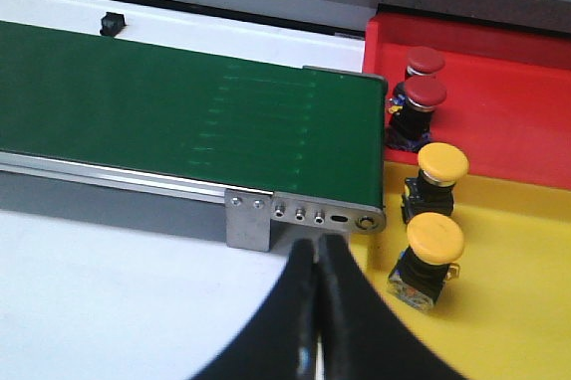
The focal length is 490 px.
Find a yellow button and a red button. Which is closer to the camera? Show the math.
Yellow button: at (434, 238), depth ≈ 31.8 cm
Red button: at (424, 59), depth ≈ 46.1 cm
Comparison: 31.8 < 46.1
Closer: yellow button
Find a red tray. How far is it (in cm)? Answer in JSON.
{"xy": [539, 108], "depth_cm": 54.5}
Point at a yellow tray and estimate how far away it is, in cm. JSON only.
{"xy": [539, 311], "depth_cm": 36.8}
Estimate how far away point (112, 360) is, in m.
0.319
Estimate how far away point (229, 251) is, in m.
0.385
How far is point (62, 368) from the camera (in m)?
0.313
